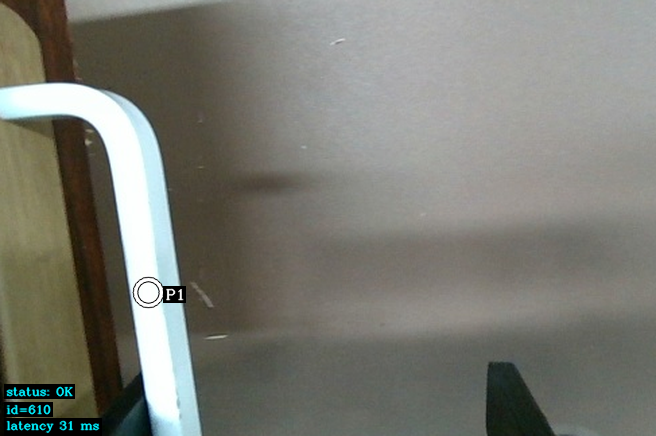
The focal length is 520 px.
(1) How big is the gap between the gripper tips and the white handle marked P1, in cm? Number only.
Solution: 6.9
